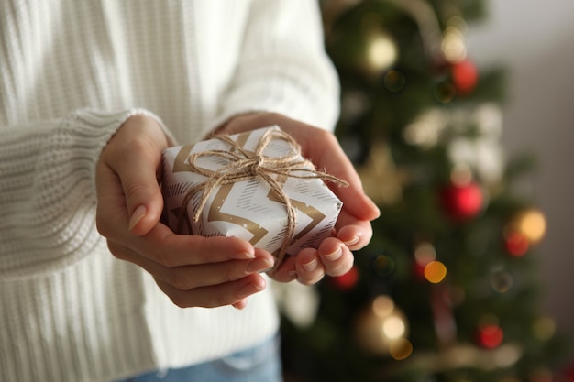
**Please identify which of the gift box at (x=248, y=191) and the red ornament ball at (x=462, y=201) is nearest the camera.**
The gift box is nearer.

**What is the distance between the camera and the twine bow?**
Approximately 621 mm.

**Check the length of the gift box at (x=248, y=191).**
Looks like 115 mm.

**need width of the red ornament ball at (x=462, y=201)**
Around 55 mm, I'd say.

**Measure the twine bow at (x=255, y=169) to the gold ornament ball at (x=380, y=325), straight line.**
The distance is about 683 mm.

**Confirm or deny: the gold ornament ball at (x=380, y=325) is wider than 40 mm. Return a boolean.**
true

